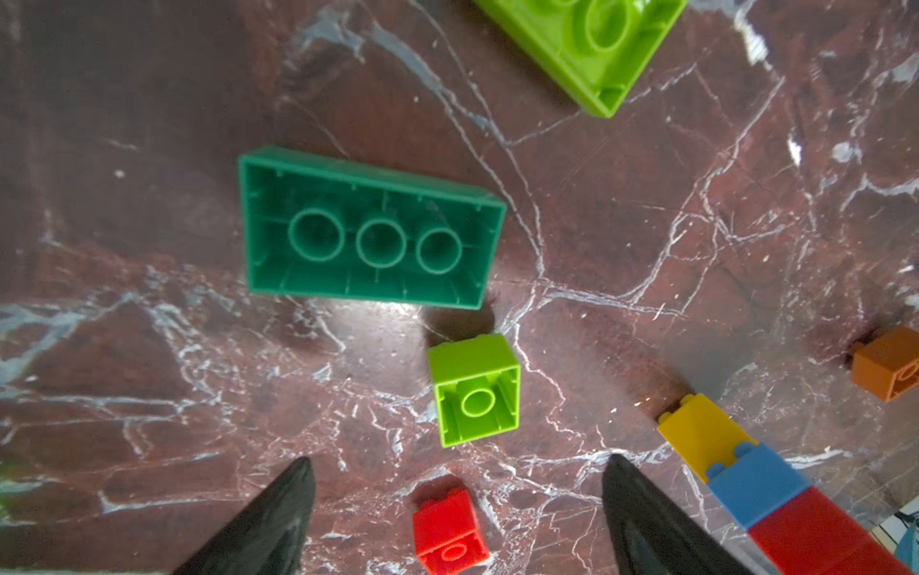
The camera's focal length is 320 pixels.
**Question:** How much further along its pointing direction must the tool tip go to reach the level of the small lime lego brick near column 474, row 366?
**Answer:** 29 millimetres

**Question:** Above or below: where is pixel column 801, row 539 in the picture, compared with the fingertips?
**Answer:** below

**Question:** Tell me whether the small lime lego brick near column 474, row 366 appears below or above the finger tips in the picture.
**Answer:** above

